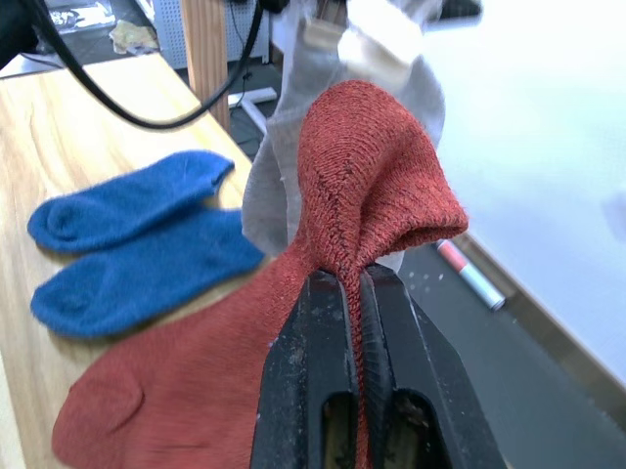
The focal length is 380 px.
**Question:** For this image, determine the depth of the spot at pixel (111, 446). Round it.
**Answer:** Maybe 23 cm.

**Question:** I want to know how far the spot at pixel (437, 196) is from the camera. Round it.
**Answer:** The depth is 10 cm.

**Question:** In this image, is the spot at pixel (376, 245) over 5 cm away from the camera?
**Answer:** Yes.

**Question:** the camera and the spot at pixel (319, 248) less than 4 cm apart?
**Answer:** No.

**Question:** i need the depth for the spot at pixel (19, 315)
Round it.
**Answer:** Around 29 cm.

